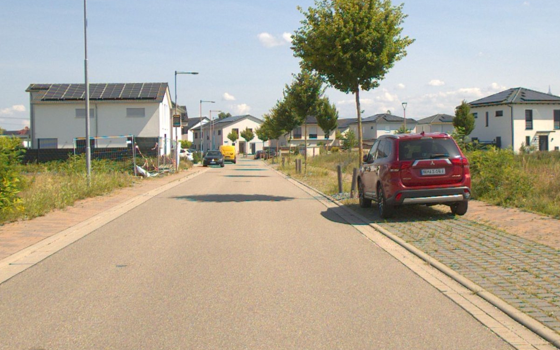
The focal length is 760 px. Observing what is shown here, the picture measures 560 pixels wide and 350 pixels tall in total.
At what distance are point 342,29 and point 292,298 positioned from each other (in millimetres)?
13805

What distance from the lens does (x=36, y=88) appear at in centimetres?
7068

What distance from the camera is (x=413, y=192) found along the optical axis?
14847 millimetres

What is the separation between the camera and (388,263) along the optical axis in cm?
986

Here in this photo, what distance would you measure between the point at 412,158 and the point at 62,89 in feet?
197

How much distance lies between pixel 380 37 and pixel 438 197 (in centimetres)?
751

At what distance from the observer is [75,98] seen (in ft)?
223

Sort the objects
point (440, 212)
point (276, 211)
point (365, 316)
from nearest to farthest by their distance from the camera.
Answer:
point (365, 316) < point (440, 212) < point (276, 211)

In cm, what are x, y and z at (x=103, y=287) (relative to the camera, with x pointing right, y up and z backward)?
(-190, -115, -825)

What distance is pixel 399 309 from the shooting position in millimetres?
7210

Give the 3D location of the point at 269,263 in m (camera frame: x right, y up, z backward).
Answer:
(-0.14, -1.09, -9.93)

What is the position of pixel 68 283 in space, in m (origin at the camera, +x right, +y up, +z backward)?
(-2.33, -1.14, -8.42)

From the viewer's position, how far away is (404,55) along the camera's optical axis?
21.7 meters

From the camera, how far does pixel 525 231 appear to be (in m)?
12.5

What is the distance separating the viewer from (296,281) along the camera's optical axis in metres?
8.60

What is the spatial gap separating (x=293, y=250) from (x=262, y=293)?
3221 millimetres

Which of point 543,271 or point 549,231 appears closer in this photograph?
point 543,271

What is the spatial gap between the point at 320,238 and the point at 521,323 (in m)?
6.24

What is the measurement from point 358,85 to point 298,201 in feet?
12.5

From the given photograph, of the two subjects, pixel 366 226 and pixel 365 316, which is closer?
pixel 365 316

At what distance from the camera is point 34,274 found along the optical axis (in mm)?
9068

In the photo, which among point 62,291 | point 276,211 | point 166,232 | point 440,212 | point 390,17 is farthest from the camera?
point 390,17
